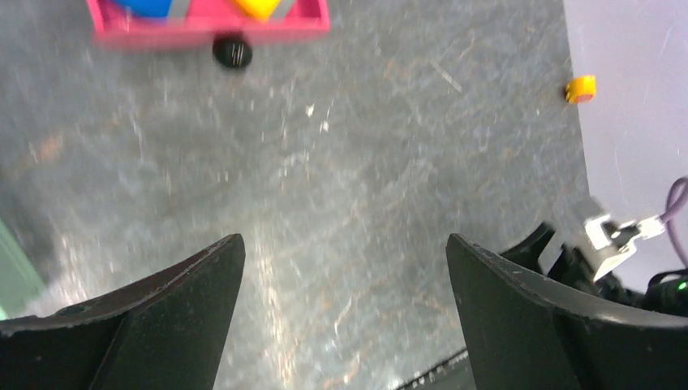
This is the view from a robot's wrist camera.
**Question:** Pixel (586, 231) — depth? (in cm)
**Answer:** 35.3

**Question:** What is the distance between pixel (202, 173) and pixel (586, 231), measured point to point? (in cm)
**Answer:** 38.4

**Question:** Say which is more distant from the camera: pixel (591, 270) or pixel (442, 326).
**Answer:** pixel (442, 326)

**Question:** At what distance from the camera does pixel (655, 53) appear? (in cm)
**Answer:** 62.1

